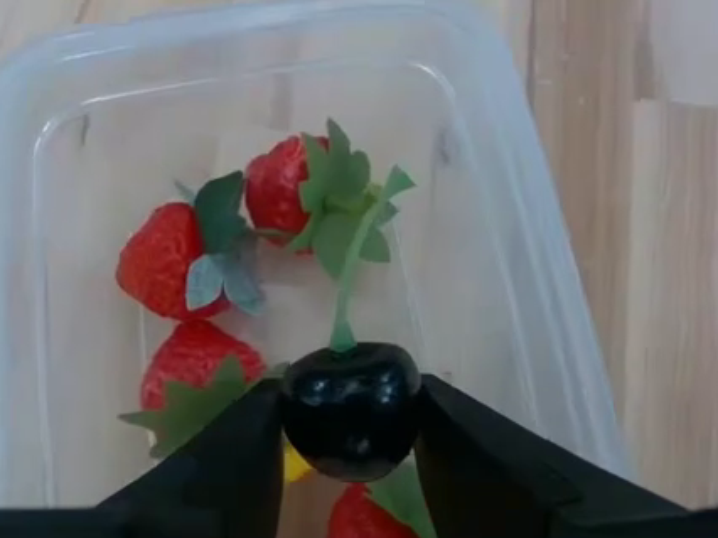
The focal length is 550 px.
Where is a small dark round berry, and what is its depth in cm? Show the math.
Position in the image: (351, 407)
Opposite edges: (350, 348), (350, 481)
Apparent size = 481 − 348 = 133 px
Physical size ≈ 2.3 cm
Depth = focal length × physical size ÷ apparent size = 550 × 2.3 ÷ 133 = 9.5 cm
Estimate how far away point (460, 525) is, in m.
0.08
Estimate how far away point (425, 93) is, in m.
0.18
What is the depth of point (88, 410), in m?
0.16
